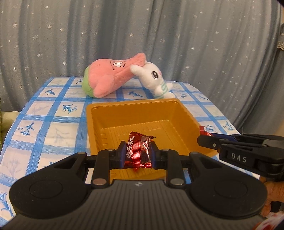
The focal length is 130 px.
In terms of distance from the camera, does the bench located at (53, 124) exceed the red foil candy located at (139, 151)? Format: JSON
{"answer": true}

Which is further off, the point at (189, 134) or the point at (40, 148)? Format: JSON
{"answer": "point at (189, 134)"}

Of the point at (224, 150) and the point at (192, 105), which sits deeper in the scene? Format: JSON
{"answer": "point at (192, 105)"}

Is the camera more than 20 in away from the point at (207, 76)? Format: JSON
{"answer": true}

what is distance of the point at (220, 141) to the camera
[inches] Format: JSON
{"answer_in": 6.0}

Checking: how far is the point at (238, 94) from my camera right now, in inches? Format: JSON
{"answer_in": 36.2}

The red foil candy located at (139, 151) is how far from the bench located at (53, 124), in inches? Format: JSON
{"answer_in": 12.1}

